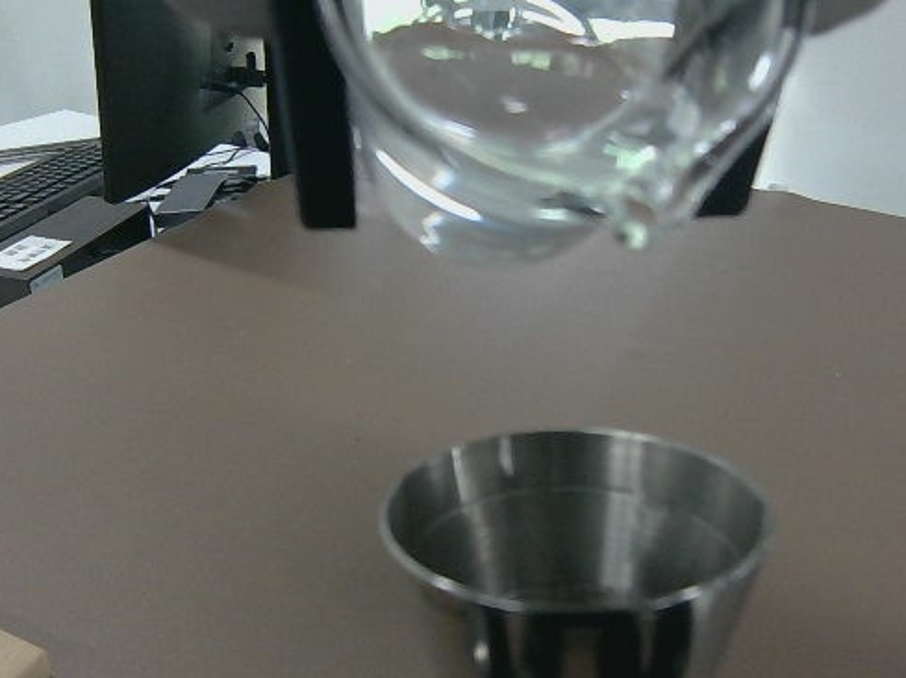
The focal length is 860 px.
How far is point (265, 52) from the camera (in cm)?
108.3
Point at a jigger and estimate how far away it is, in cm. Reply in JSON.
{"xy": [582, 562], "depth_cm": 15.7}
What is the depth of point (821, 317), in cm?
84.5
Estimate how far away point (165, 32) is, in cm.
88.4
